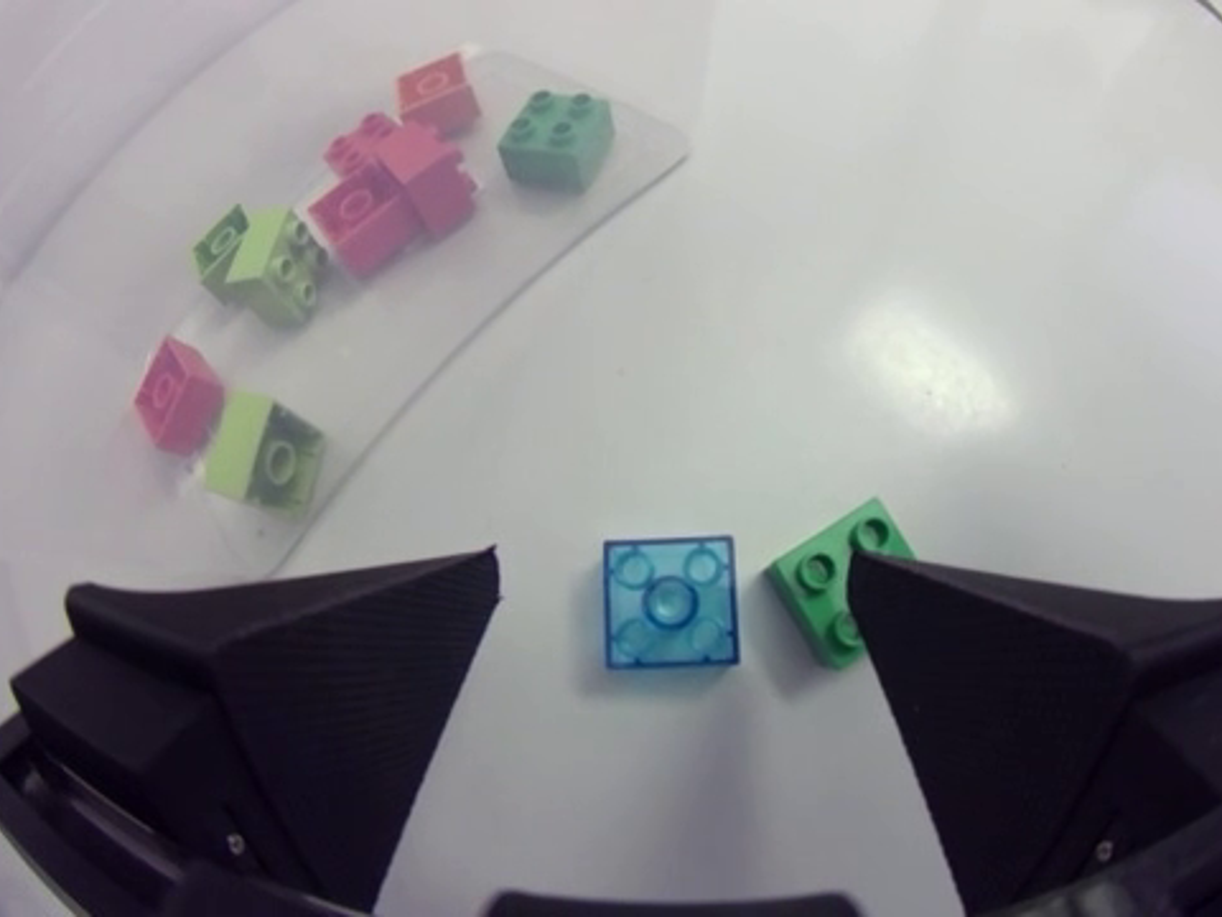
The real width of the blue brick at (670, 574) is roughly 0.030 m.
